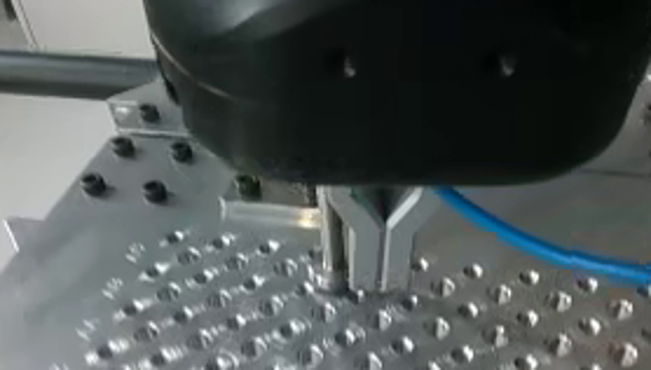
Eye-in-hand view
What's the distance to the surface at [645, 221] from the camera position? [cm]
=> 27.9 centimetres
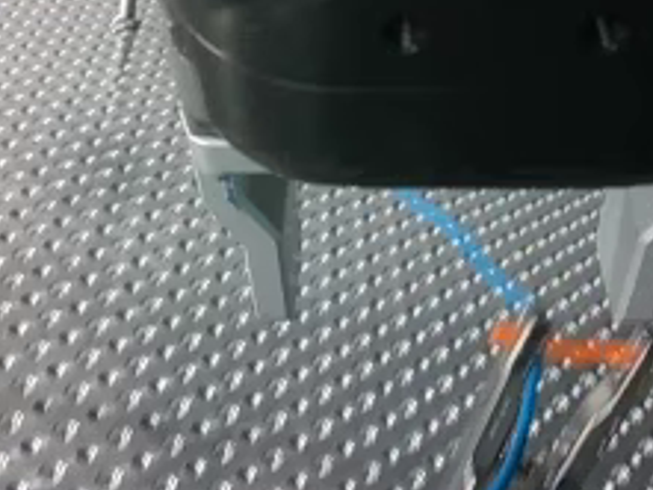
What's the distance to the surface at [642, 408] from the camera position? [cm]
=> 44.6 centimetres
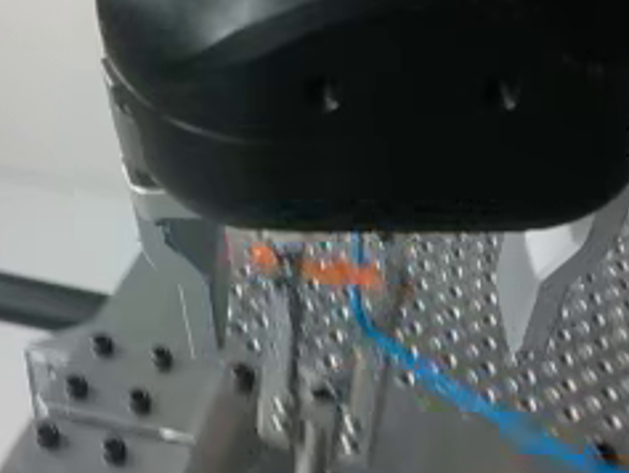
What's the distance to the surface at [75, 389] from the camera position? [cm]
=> 36.5 centimetres
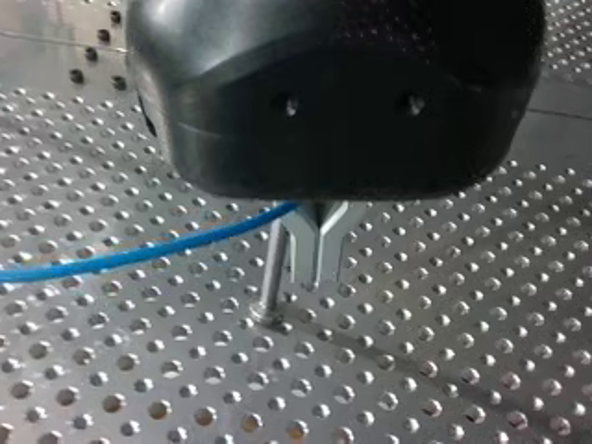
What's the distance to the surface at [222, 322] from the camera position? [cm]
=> 27.4 centimetres
